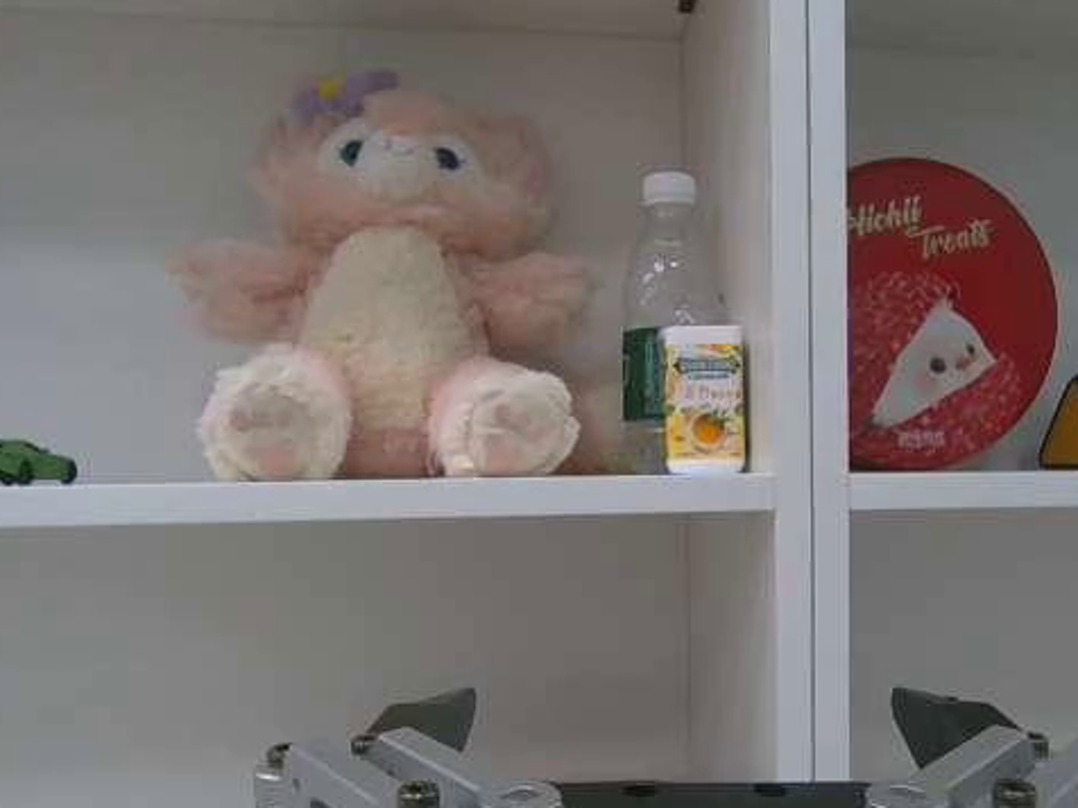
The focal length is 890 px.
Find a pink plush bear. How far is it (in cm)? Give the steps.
Location: (401, 286)
Opposite edges: (180, 279), (583, 271)
Size in the image = sqrt((583 - 180)**2 + (279 - 271)**2) = 403 px
True size ~ 23.7 cm
Distance = focal length * true size / size in the image = 890 * 23.7 / 403 = 52.3 cm
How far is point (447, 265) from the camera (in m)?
0.55
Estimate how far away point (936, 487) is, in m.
0.45
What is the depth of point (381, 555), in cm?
64.5
